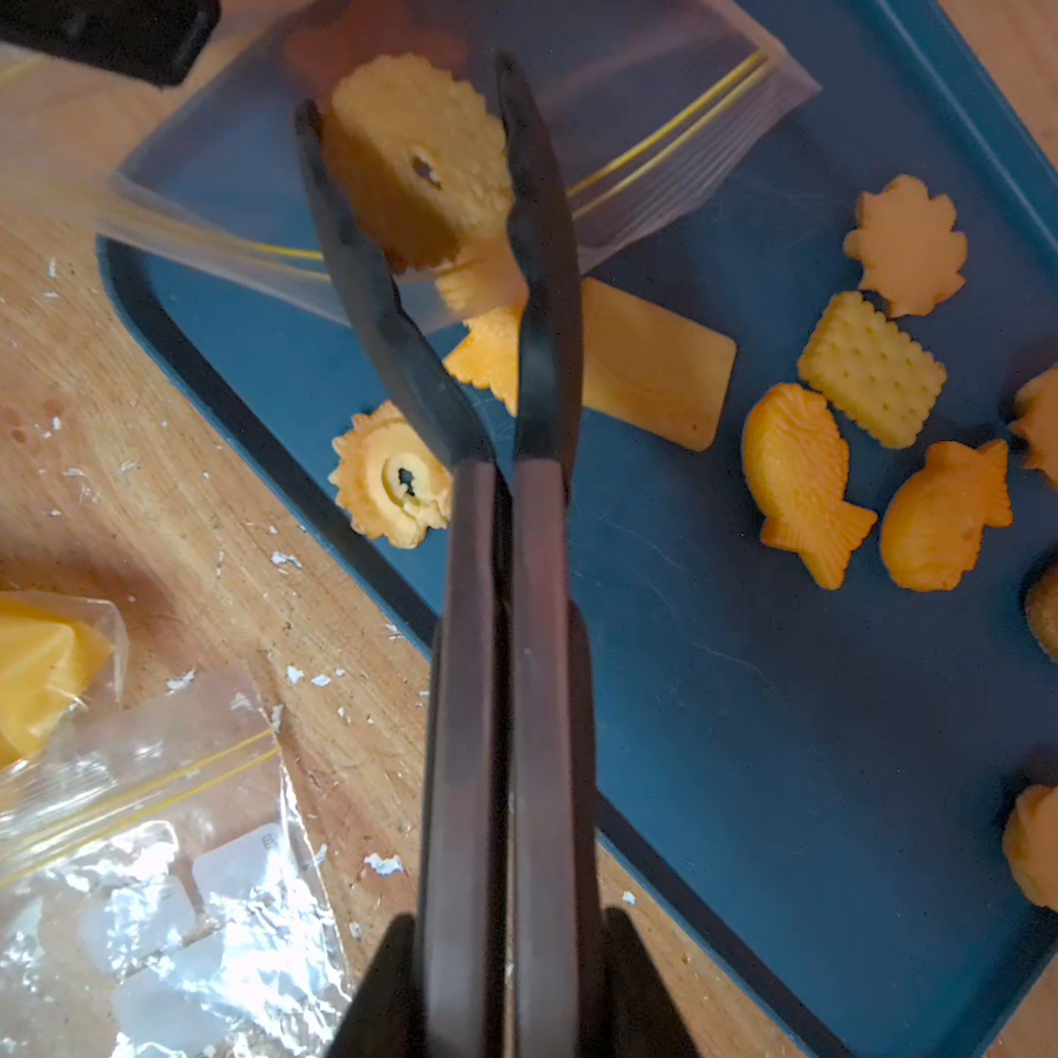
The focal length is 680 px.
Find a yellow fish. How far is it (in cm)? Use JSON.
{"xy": [792, 440], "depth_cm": 21.5}
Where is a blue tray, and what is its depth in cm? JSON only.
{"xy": [826, 737], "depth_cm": 23.8}
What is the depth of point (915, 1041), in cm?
24.7
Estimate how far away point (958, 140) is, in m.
0.249
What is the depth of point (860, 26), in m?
0.242
